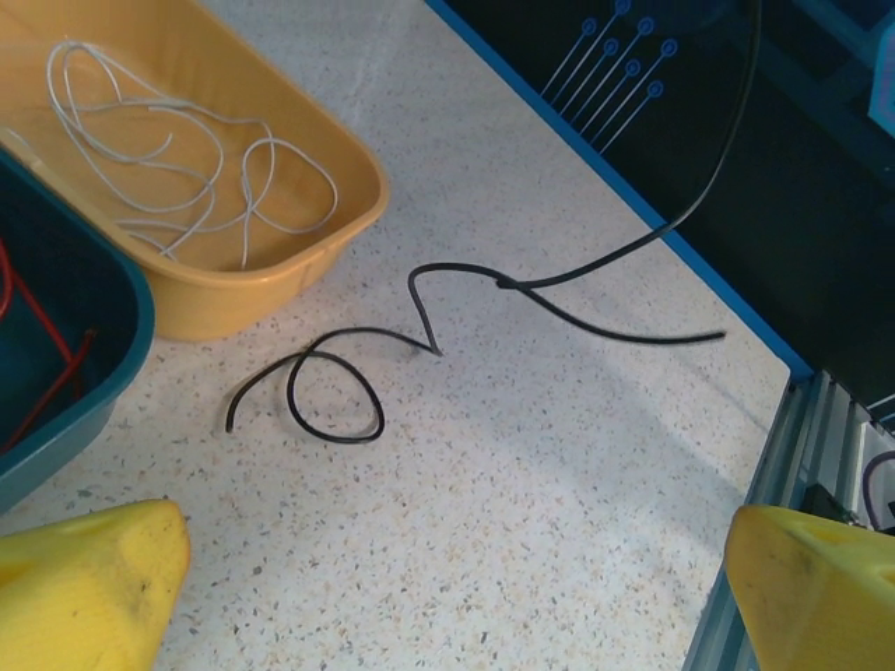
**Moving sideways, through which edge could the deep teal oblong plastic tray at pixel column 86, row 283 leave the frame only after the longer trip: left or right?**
Right.

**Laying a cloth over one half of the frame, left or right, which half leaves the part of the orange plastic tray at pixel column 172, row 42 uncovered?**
Right.

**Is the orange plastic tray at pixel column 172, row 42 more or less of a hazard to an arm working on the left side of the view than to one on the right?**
More.

